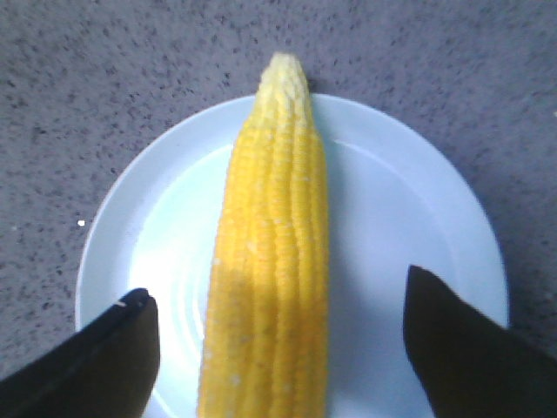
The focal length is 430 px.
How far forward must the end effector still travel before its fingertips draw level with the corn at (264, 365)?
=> 1.0in.
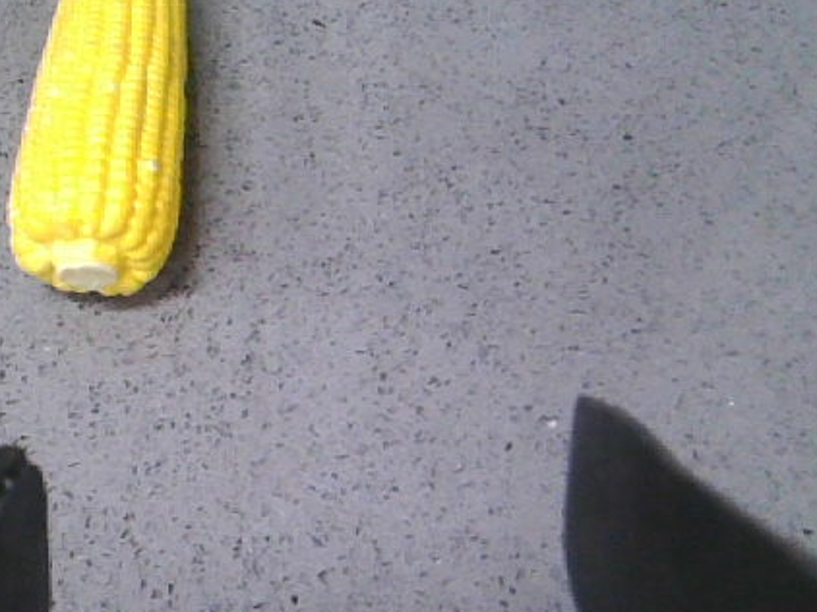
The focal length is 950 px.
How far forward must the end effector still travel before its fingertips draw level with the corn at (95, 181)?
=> 6.7in.
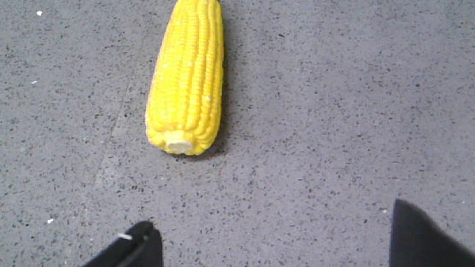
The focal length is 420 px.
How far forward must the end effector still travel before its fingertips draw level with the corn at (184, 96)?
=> 6.9in.
